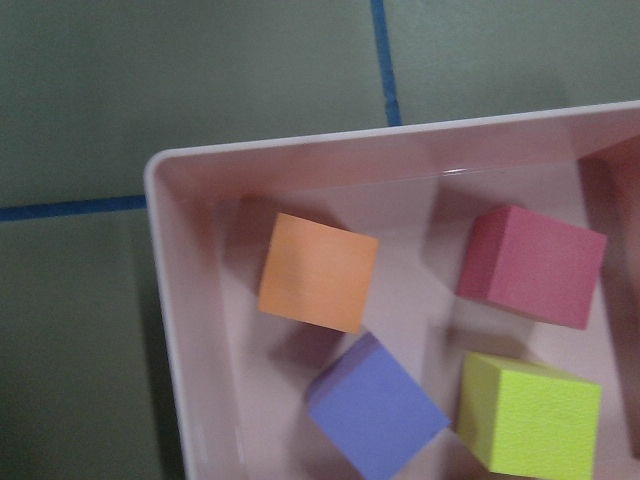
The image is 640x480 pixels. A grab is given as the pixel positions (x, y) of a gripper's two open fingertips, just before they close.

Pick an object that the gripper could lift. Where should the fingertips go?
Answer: [[487, 322], [553, 213]]

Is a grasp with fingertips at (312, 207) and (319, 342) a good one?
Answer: Yes

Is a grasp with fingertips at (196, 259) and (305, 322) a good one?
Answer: No

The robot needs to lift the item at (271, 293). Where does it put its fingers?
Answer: [[253, 258], [379, 288]]

